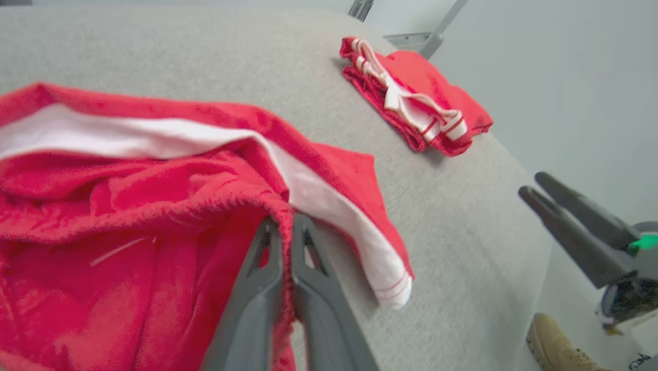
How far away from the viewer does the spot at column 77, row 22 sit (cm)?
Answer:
It's roughly 25.1 cm from the lens.
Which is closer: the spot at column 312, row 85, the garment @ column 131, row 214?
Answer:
The garment @ column 131, row 214 sits closer.
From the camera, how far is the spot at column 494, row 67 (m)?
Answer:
The depth is 1.124 m.
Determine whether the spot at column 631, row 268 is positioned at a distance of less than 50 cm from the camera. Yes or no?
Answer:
yes
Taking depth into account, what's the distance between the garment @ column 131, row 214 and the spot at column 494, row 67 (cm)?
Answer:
It's about 122.4 cm.
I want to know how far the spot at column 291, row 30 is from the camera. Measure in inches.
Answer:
It's about 16.7 in away.
